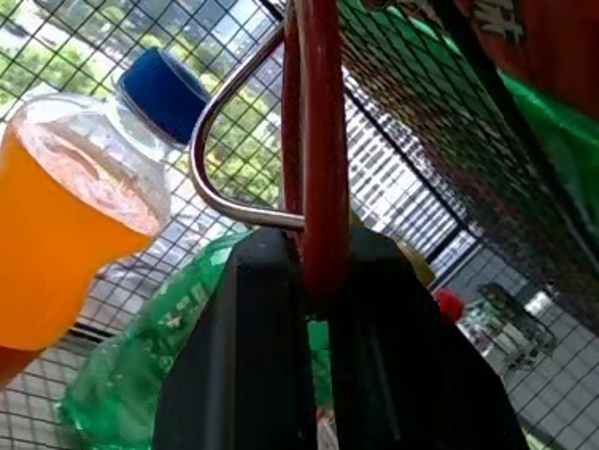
Q: Ranking pixel column 307, row 201 and pixel column 34, row 271 by distance from the camera, which comes out farther?
A: pixel column 34, row 271
Q: Tell me how far into the scene pixel column 396, row 258 sits, measured from the camera. (Unit: cm) Round it. Leave out the unit.
A: 8
Q: i need the depth for pixel column 345, row 253
(Unit: cm) Round it. Leave out the unit.
A: 8
